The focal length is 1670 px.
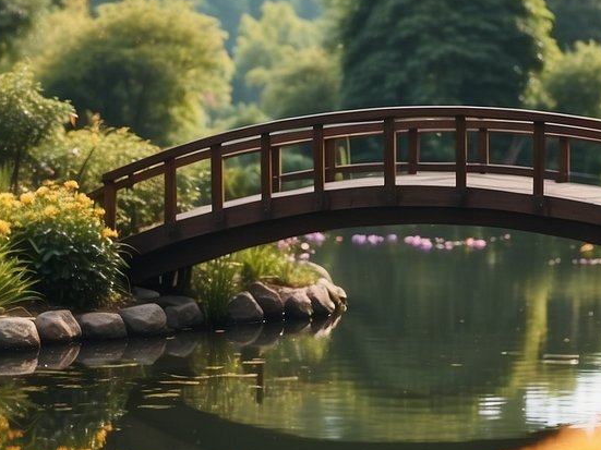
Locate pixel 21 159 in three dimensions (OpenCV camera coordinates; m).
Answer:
(-3.07, -0.72, 18.49)

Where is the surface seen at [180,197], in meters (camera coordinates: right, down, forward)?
(-1.37, -0.31, 19.06)

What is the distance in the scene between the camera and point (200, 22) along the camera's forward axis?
109 feet

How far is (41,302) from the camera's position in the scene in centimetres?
1505

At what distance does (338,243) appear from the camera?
26277 millimetres

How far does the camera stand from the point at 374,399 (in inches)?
468

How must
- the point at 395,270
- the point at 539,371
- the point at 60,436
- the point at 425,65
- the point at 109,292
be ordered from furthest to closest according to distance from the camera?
the point at 425,65
the point at 395,270
the point at 109,292
the point at 539,371
the point at 60,436

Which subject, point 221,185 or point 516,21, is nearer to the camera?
point 221,185

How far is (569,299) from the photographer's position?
1794 cm

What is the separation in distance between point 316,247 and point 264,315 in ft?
29.3

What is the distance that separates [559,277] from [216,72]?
19.1 metres

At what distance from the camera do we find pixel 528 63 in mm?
39511

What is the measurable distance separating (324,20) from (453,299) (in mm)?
50952

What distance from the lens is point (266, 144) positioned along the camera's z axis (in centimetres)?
1511

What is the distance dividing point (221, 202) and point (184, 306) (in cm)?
106

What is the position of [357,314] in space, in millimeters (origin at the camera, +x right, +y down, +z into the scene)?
(576, 908, 16894)

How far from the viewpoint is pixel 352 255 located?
2383cm

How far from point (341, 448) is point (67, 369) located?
358 centimetres

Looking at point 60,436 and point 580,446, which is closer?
point 580,446

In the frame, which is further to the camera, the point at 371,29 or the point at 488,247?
the point at 371,29

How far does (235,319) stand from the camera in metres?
16.1

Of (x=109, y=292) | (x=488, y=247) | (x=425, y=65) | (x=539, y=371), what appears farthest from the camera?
(x=425, y=65)

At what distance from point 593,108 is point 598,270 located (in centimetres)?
1915
